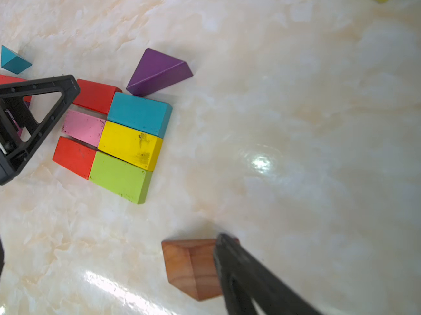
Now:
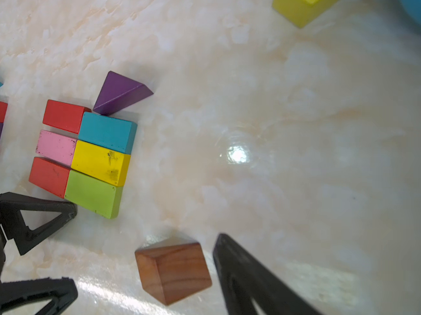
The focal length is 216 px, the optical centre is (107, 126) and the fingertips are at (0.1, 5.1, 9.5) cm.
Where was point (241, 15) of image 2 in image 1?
out of view
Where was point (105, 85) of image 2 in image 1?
[141, 63]
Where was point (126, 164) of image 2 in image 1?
[158, 147]
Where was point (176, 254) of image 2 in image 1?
[211, 246]
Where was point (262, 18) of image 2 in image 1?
out of view
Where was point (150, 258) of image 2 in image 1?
[181, 249]
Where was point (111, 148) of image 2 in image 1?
[143, 130]
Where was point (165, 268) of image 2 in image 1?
[198, 260]
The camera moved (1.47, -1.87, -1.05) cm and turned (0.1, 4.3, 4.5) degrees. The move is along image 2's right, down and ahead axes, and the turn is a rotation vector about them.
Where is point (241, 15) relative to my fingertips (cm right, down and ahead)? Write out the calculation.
Match in image 1: out of view, so can't triangulate
Depth ≈ 19.0 cm
Right of the camera ≈ 11.8 cm
Down from the camera ≈ -9.1 cm
Offset = (right, down, depth) - fingertips = (11.8, -9.1, 19.0) - (0.1, 5.1, 9.5) = (11.7, -14.2, 9.5) cm
Between the fingers? no
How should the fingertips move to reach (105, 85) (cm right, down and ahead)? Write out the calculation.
Match in image 1: (141, 63)
Lens distortion: small
With the camera's turn undone = (141, 63) rotated by (-0.1, -4.3, -4.5) degrees = (120, 62)
Disparity in y = 62 - 85 = -23 px
Pixels from centre = 62 - 126 = -64 px
Depth = (focal length × move down - pixels from centre × move ahead) / disparity = (216 × (-1.87) - (-64) × (-1.05)) / (-23) = (-403.92 - 67.2) / (-23) = -471.12 / (-23) = 20.5 cm
Right of the camera ≈ -0.2 cm
Down from the camera ≈ -3.6 cm
Offset = (right, down, depth) - fingertips = (-0.2, -3.6, 20.5) - (0.1, 5.1, 9.5) = (-0.3, -8.7, 11.0) cm
Between the fingers? no
